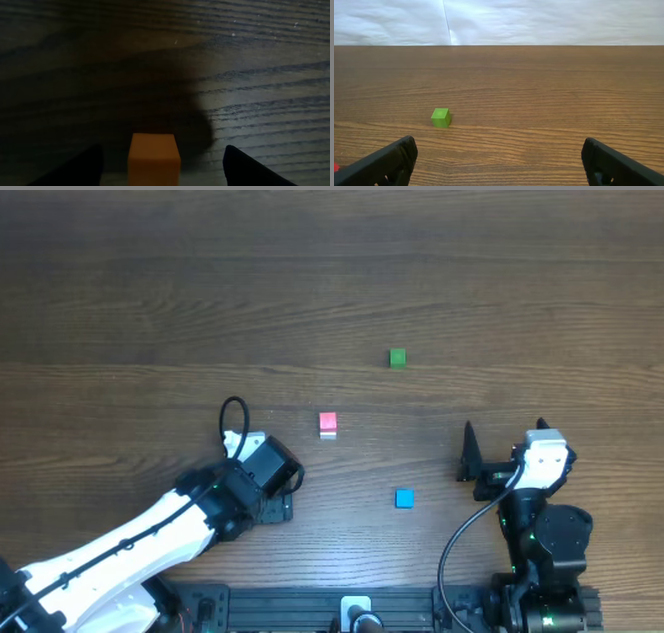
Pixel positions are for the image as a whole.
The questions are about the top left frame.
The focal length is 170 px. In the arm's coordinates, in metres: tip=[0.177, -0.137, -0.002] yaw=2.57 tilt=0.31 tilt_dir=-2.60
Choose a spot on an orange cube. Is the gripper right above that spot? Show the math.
Orange cube: pixel (153, 158)
Spot straight below the gripper: (161, 155)
Offset right in the picture ≈ -0.005 m
Offset up in the picture ≈ 0.008 m
Picture right, in the arm's axes = (cos(yaw), sin(yaw)) = (cos(2.57), sin(2.57)) = (-0.841, 0.541)
Picture up, in the arm's axes = (-sin(yaw), cos(yaw)) = (-0.541, -0.841)
Move = offset right × picture right + offset up × picture up = -0.005 × (-0.841, 0.541) + 0.008 × (-0.541, -0.841) = (0.000, -0.009) m
Target = tip + move = (0.177, -0.137) + (0.000, -0.009) = (0.177, -0.146) m
Length of the move = √(0.000² + (-0.009)²) = 0.009 m
Lined up (within 0.02 m)? 0.009 < 0.02, so yes
